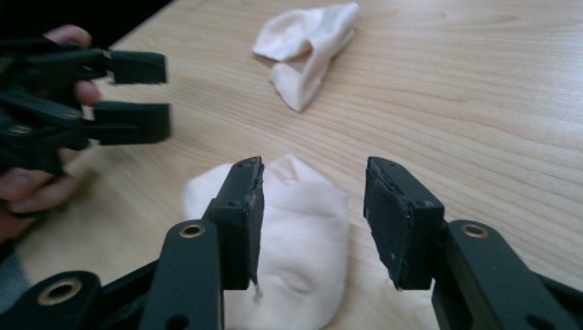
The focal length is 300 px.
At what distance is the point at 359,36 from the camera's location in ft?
0.872

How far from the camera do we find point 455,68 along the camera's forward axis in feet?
0.678

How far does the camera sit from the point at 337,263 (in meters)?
0.142

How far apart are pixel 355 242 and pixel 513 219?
0.241ft

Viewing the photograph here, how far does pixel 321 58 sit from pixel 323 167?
3.33 inches

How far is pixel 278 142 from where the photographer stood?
21.4 centimetres

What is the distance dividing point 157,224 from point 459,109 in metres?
0.209

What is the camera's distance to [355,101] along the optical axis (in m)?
0.216

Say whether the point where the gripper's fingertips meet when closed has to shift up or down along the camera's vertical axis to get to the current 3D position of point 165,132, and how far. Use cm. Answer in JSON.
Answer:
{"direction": "up", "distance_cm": 2.5}

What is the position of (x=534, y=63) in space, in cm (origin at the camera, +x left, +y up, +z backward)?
(-15.5, 6.4, -18.9)

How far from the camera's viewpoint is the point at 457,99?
7.48 inches

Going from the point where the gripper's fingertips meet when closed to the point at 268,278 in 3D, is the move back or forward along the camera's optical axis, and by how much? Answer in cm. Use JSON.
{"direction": "forward", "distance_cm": 3.0}

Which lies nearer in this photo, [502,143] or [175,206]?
[502,143]

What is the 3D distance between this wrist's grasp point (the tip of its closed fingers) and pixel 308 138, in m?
0.099

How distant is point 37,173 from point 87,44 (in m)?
0.110

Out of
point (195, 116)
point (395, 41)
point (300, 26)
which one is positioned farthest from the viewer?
point (300, 26)

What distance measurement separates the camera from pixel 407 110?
7.73 inches

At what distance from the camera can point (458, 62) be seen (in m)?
0.209

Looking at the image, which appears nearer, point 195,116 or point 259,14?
point 195,116

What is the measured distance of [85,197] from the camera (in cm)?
24.2

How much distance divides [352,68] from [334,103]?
0.042 metres

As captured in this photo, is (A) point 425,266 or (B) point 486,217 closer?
(A) point 425,266

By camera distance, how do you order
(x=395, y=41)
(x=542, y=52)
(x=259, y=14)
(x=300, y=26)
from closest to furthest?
(x=542, y=52) → (x=395, y=41) → (x=300, y=26) → (x=259, y=14)

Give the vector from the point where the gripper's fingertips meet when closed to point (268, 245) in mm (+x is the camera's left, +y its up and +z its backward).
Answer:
(19, -32, -31)

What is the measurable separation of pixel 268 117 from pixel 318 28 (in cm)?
10.1

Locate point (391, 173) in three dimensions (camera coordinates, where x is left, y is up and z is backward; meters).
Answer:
(-0.030, -0.003, -0.088)

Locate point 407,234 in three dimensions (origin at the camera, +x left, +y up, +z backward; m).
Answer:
(-0.028, -0.017, -0.072)
